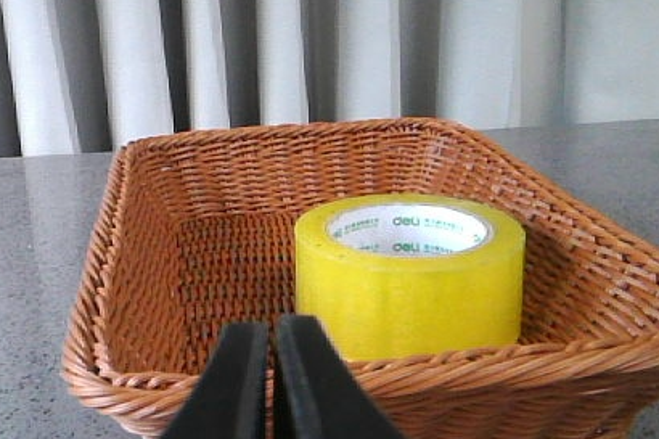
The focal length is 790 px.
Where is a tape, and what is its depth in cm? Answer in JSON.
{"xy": [405, 274], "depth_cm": 33.5}
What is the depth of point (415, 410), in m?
0.262
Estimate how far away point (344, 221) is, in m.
0.411
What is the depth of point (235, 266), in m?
0.466
